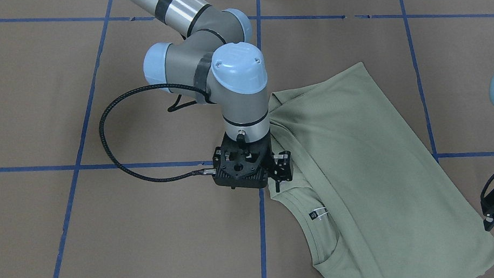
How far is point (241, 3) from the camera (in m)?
1.016
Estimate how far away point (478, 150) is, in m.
0.873
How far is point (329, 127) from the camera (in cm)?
86.6
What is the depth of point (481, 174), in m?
0.848
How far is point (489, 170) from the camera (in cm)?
84.9
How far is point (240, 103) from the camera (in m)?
0.544
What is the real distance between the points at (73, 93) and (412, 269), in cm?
84.7
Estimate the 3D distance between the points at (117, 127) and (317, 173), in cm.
46.6
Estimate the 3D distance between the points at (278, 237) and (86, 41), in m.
0.679
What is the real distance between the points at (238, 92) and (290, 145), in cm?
34.1
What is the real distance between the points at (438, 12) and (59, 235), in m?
1.060
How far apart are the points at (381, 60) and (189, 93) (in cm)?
56.8
